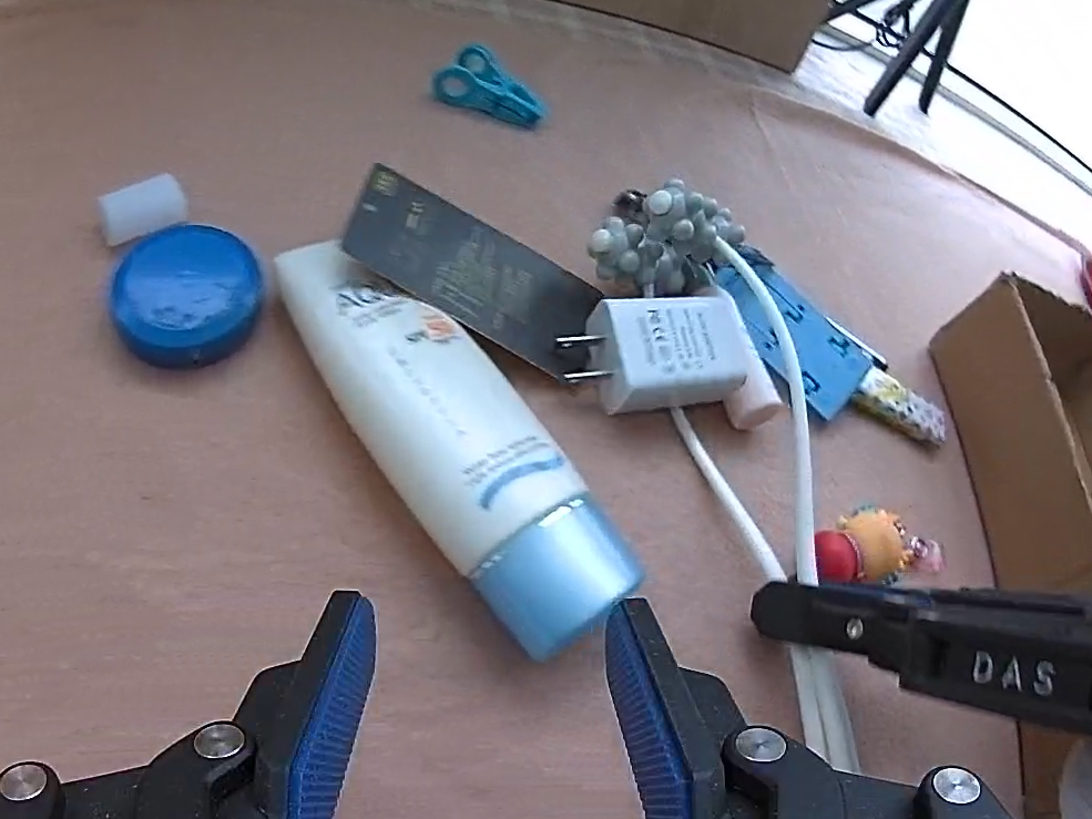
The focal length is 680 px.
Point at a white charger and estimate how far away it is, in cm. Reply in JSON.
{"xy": [681, 348], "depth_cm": 22.1}
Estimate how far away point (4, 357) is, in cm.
17.6
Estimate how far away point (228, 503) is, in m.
0.179
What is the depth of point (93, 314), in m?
0.192
